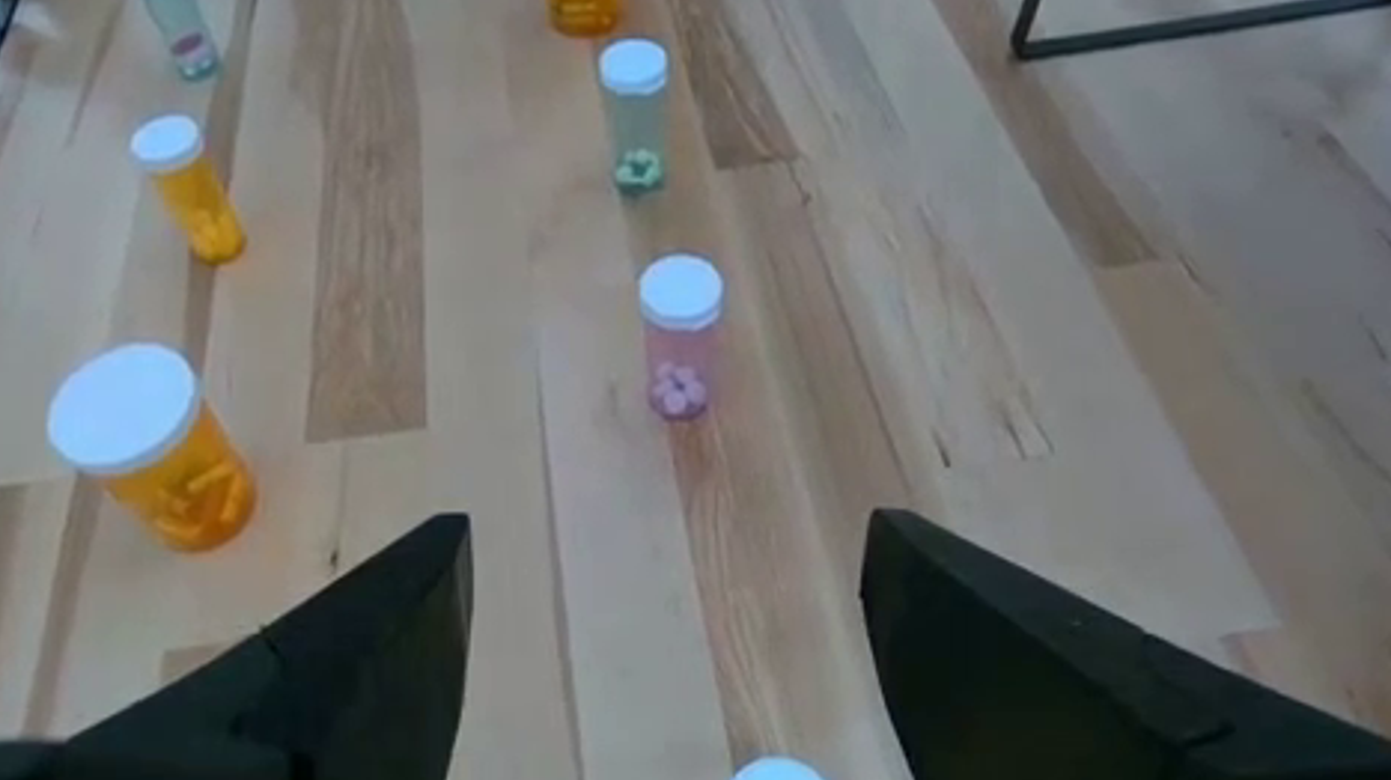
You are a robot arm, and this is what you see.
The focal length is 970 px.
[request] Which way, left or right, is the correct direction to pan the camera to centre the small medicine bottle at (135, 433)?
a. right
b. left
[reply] b
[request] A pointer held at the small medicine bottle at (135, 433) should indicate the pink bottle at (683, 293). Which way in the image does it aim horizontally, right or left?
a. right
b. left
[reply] a
